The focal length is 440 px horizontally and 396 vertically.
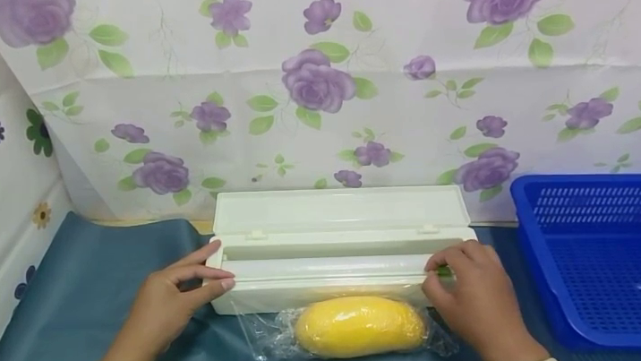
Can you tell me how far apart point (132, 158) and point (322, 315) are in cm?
33.6

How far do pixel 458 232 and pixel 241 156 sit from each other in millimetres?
304

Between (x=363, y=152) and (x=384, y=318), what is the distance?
0.238 metres

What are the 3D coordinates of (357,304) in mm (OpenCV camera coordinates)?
(42, 156, 487)

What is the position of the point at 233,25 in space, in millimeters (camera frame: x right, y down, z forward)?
(-87, -171, 461)

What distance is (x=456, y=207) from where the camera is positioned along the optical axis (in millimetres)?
580

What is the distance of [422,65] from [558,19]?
138 millimetres

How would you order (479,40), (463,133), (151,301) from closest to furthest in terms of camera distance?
(151,301)
(479,40)
(463,133)

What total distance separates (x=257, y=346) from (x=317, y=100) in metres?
0.328

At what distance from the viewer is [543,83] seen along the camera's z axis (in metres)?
0.517

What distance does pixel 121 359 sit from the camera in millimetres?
403

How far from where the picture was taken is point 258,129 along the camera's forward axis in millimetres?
552

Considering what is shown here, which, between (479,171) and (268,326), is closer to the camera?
(268,326)

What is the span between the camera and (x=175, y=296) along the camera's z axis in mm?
442

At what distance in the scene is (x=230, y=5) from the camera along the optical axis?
1.470 ft

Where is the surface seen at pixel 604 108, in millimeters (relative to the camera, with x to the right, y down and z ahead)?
(332, -93, 534)

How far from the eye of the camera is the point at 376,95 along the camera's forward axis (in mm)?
524

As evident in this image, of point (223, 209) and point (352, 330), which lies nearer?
point (352, 330)

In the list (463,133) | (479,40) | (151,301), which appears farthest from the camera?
(463,133)

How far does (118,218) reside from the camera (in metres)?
0.664

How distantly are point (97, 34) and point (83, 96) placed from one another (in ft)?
0.268

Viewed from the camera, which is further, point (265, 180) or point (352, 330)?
point (265, 180)

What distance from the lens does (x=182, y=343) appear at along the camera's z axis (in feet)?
1.674
